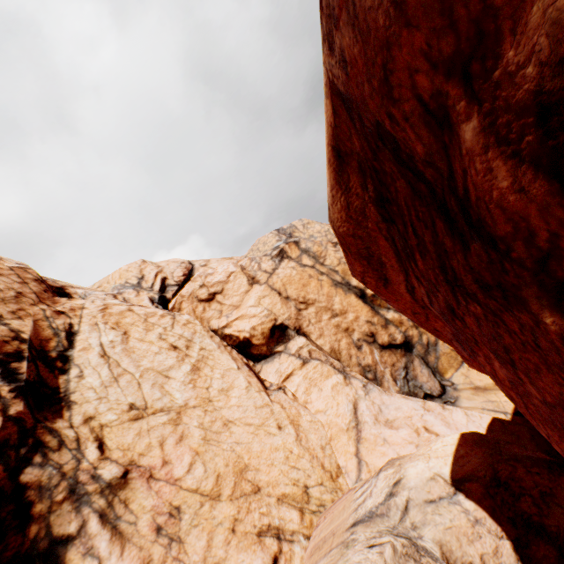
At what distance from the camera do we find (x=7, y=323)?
504 inches

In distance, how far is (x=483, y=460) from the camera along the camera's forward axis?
750cm

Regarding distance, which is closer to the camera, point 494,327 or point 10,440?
point 494,327

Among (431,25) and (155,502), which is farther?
(155,502)

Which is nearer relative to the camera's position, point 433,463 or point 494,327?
point 494,327

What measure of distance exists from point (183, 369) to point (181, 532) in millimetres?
7935

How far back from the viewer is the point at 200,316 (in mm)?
22172

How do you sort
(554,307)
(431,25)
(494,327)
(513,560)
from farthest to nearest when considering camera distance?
1. (513,560)
2. (494,327)
3. (554,307)
4. (431,25)

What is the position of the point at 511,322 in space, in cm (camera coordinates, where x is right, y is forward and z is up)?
(173, 213, -30)

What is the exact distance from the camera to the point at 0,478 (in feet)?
27.6

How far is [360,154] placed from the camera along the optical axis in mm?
3164

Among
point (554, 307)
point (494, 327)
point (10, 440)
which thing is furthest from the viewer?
point (10, 440)

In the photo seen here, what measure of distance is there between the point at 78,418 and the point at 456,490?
13.6 m

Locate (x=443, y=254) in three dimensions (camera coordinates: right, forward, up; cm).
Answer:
(147, 256, 25)

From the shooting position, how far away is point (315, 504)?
11.2m

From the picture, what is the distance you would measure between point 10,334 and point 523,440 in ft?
70.2

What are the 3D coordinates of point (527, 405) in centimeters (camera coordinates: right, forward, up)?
(280, 322, -141)

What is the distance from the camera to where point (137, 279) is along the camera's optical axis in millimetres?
24266

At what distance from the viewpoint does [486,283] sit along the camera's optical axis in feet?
6.87

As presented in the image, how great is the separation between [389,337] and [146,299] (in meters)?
19.6

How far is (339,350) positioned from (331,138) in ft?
61.2

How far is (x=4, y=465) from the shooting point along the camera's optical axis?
8.64 meters

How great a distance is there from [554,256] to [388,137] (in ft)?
4.94
